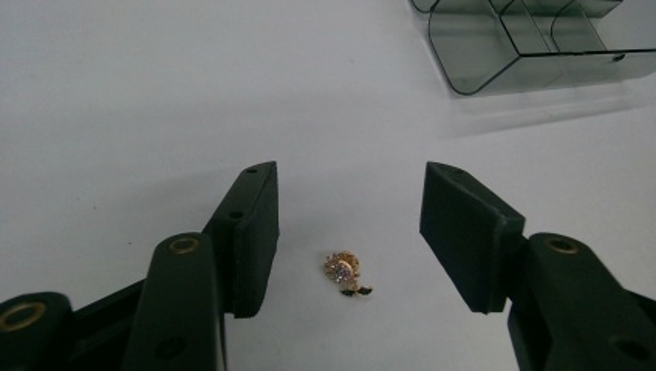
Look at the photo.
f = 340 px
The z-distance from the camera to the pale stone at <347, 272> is 0.136m.
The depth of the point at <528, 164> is 0.202m.
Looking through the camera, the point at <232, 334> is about 0.122m away.
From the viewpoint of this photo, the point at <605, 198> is 0.215m away.
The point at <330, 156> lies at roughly 0.159m from the camera.
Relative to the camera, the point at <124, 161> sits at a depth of 0.129m.
